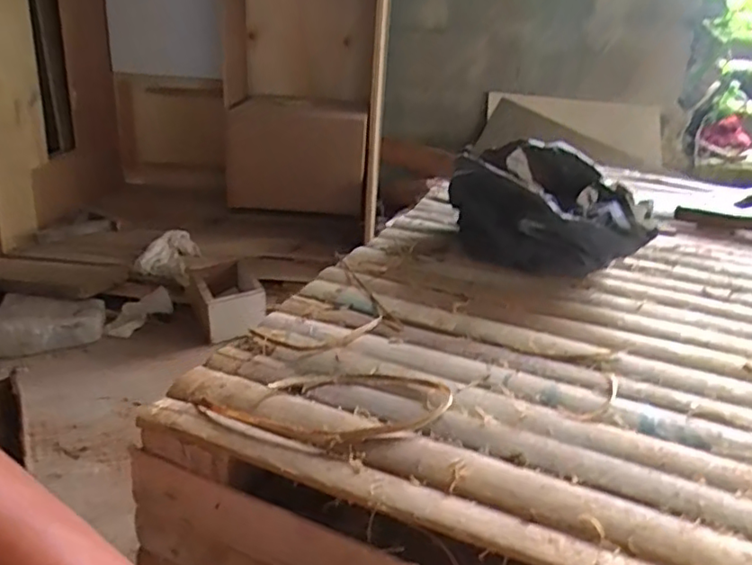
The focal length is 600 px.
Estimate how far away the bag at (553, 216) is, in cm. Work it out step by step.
Opposite edges: (452, 206), (657, 221)
Physical size ≈ 18.1 cm
Size in pixels = √((657 - 452)² + (221 - 206)²) = 206 px
Depth = focal length × physical size / size in pixels = 600 × 18.1 / 206 = 52.7 cm
